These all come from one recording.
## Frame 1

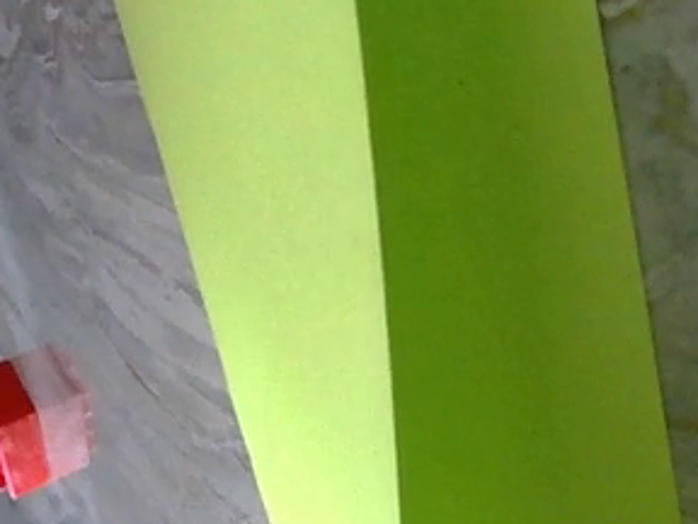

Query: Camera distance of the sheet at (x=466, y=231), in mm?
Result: roughly 79 millimeters
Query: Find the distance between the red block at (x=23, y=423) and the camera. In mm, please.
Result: roughly 407 millimeters
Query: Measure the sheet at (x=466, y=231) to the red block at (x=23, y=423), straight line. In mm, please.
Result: roughly 367 millimeters
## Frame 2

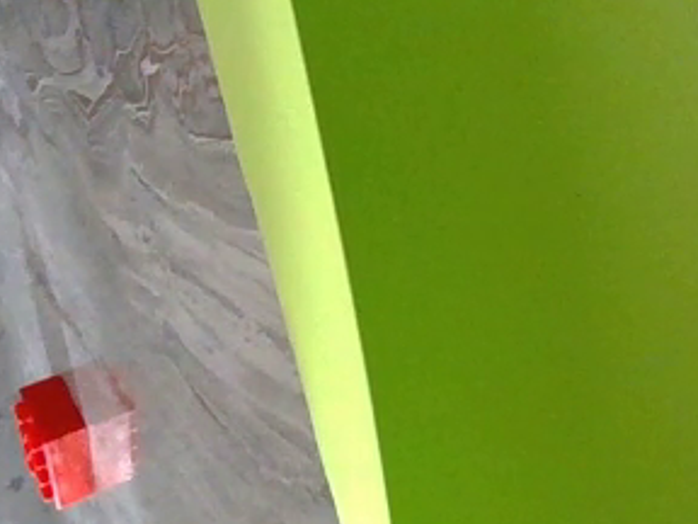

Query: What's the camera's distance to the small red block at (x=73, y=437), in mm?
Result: roughly 418 millimeters
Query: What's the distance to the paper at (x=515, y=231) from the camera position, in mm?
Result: roughly 79 millimeters
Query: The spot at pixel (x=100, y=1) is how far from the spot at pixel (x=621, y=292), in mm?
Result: roughly 158 millimeters
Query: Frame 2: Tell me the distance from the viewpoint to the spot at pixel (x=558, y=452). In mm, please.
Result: roughly 84 millimeters
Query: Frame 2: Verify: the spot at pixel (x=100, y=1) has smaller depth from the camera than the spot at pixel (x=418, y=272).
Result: no
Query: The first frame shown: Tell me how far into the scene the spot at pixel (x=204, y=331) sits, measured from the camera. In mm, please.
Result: roughly 172 millimeters
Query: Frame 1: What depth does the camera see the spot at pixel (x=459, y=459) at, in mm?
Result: roughly 85 millimeters
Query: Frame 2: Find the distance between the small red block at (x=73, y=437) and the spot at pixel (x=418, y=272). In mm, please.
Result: roughly 369 millimeters
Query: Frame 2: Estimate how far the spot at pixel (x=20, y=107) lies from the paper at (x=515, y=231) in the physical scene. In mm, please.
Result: roughly 271 millimeters
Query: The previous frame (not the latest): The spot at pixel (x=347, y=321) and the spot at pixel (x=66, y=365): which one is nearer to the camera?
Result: the spot at pixel (x=347, y=321)
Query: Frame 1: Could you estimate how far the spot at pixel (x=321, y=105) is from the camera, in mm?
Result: roughly 101 millimeters
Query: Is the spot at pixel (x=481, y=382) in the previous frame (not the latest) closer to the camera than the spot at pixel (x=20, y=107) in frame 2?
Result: yes
